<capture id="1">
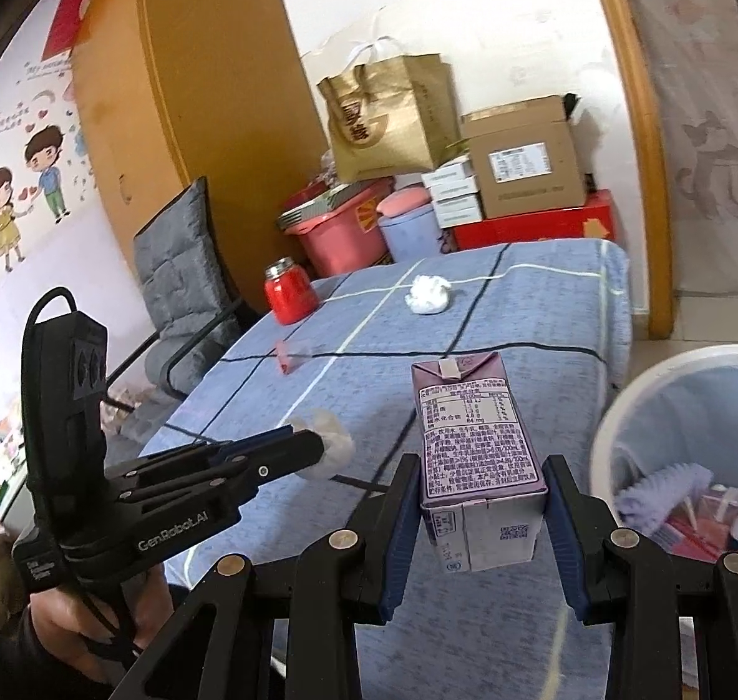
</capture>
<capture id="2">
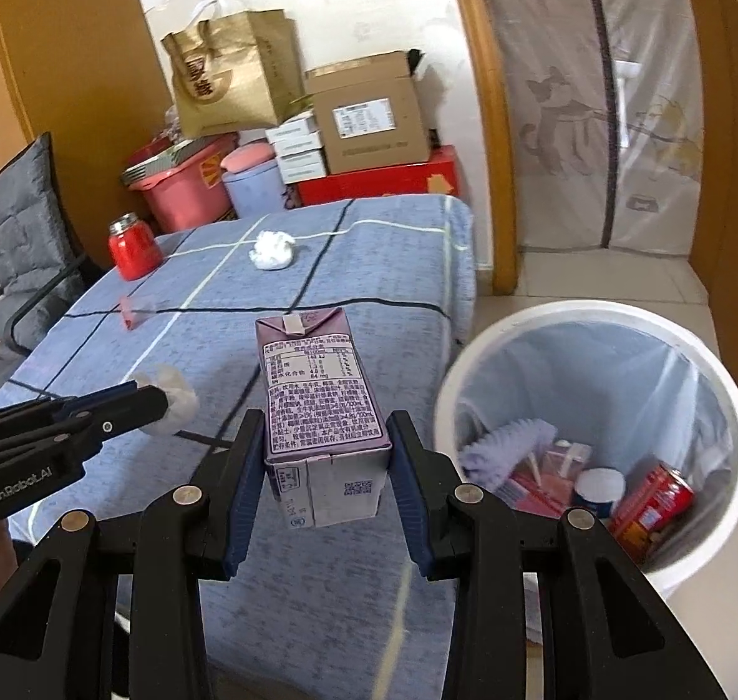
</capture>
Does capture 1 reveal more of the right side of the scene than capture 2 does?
No
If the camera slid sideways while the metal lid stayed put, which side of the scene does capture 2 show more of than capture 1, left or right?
Right
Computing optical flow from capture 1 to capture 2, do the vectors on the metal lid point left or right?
Left
